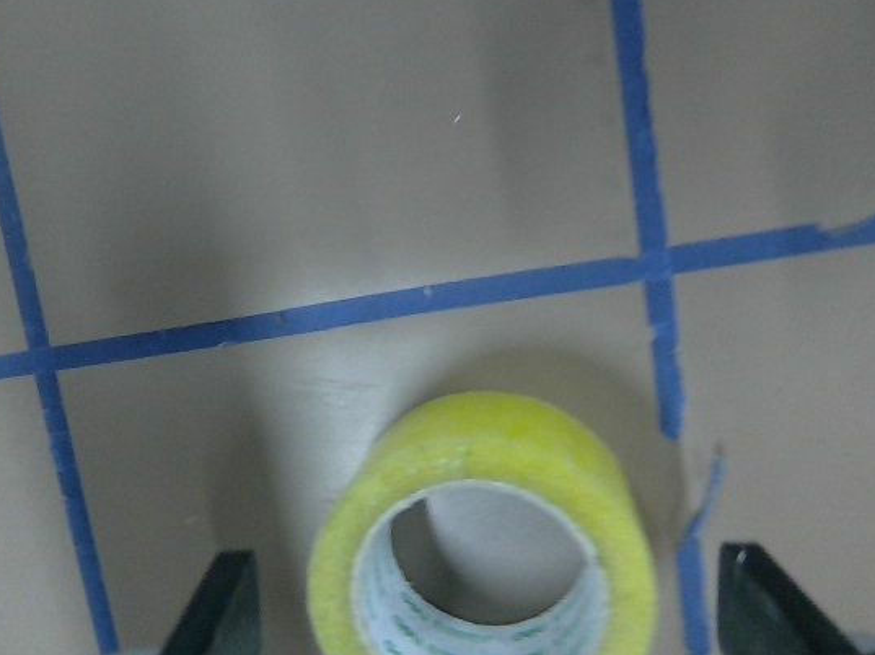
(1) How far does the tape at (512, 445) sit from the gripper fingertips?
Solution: 0.078 m
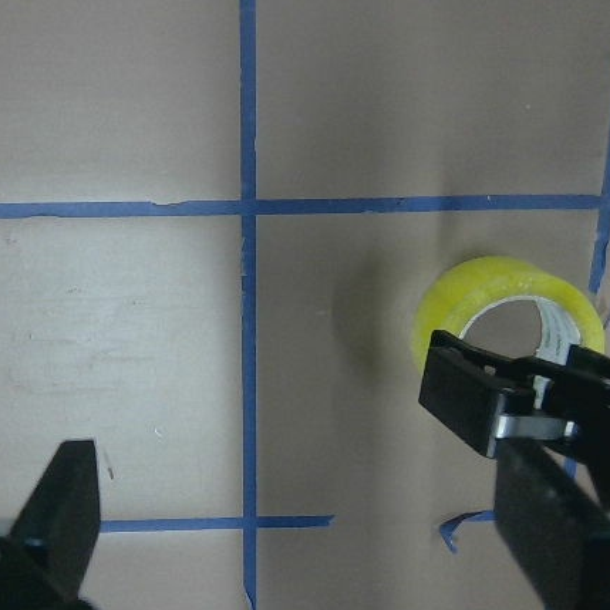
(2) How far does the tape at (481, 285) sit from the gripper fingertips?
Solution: 0.287 m
